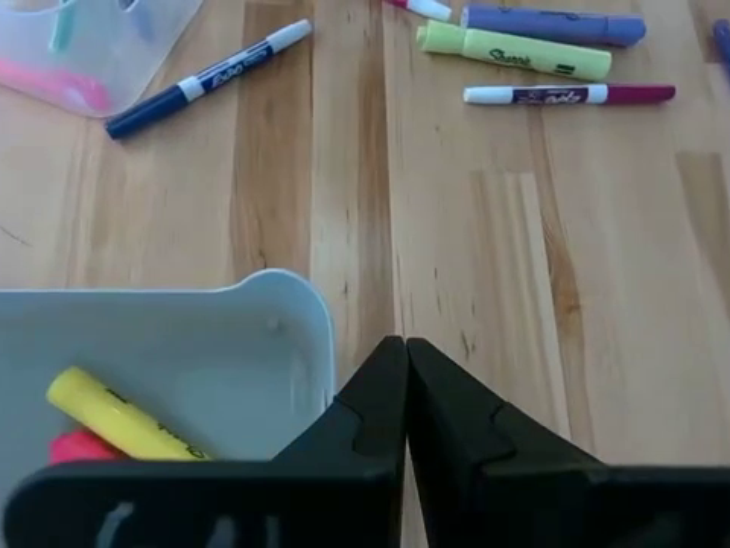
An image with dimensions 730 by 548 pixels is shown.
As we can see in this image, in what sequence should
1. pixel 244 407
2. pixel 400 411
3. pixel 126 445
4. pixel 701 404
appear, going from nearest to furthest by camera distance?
pixel 400 411, pixel 126 445, pixel 244 407, pixel 701 404

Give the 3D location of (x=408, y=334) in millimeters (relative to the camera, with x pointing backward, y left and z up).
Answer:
(-254, -22, -31)

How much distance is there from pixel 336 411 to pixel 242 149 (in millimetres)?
237

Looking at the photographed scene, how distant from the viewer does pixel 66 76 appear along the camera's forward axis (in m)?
0.264

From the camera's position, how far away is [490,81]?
31.1 centimetres

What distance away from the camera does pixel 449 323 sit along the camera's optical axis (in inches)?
10.16

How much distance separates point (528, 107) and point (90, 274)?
0.270m

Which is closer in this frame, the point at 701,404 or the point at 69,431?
the point at 69,431

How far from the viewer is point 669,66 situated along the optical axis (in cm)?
32.9

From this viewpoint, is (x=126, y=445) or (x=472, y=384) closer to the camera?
(x=472, y=384)

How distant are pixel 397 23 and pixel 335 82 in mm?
63

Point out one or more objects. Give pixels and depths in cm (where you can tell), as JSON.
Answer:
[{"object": "white bin", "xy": [311, 312]}, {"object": "yellow marker", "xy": [120, 414], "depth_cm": 21.2}]

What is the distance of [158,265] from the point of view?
254 mm

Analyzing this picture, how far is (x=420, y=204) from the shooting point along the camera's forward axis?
0.279 m

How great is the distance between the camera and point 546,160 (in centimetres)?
29.6

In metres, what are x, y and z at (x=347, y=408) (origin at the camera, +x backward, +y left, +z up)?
(-0.071, 0.003, -0.019)

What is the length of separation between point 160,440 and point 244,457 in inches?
1.52

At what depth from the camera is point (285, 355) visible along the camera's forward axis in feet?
0.799
